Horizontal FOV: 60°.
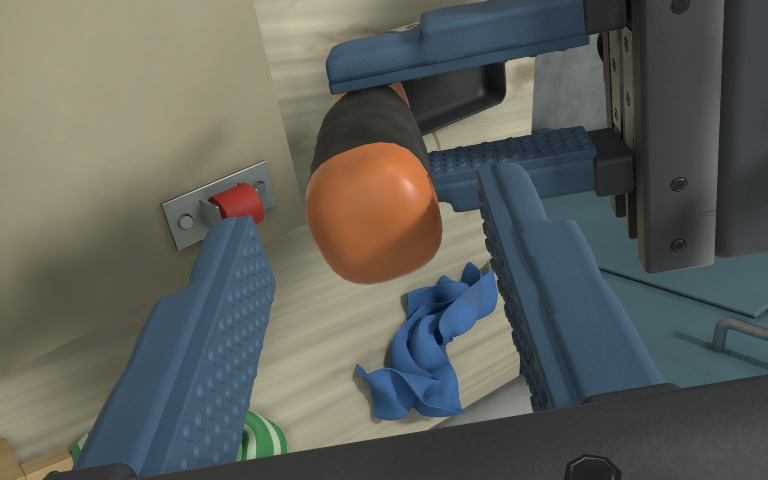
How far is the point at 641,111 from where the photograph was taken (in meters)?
0.181

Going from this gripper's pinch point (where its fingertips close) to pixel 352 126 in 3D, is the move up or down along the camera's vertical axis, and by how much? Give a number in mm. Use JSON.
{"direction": "up", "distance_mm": 26}

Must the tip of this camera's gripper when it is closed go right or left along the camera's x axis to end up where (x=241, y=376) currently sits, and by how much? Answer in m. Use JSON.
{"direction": "left", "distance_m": 0.024}

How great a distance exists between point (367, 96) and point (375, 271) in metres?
0.058

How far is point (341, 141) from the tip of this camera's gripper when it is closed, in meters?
0.024

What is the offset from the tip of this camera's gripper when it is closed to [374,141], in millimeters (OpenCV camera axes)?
(1, -20, 1)

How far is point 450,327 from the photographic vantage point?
647mm

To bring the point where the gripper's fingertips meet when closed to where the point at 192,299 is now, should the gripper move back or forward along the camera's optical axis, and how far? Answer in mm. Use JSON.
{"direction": "back", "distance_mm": 32}

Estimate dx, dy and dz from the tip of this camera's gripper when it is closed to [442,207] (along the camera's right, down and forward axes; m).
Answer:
(0.062, -0.030, 0.511)

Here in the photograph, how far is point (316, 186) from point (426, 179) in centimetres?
2.5

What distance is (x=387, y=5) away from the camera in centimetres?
55.5

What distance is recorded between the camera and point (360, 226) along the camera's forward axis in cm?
14.5

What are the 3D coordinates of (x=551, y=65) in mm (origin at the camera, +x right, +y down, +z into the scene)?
(506, -527, 1996)

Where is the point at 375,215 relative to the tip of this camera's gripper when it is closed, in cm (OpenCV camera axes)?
(0.1, -0.3, -0.8)

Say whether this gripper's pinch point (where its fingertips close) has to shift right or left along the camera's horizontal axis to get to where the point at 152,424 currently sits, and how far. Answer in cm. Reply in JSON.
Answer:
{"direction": "left", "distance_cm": 3.0}

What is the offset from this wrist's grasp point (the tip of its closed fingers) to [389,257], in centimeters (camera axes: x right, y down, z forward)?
(0.4, 0.7, -0.3)

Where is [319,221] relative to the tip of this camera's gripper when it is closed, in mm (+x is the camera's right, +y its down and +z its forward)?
(-11, -2, -6)

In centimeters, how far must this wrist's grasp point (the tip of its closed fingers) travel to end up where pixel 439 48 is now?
6.3

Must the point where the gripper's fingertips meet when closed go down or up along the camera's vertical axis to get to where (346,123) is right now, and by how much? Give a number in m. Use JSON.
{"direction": "up", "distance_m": 0.028}
